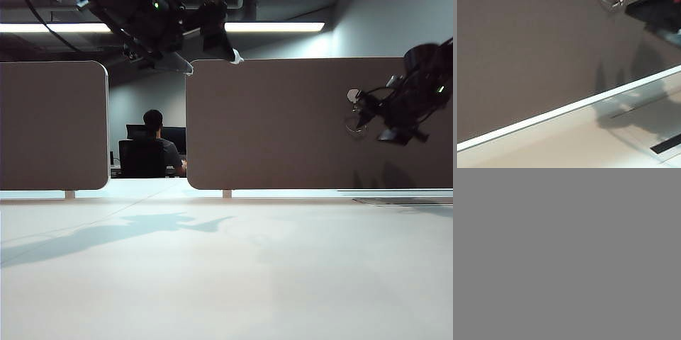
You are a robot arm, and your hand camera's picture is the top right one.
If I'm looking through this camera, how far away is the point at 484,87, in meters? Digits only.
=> 0.456
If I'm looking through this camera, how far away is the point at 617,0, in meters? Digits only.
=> 0.524
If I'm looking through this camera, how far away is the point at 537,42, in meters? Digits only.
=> 0.475
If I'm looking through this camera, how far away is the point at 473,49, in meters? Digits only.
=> 0.422
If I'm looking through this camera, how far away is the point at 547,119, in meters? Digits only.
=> 0.572
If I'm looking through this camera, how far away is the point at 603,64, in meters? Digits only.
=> 0.570
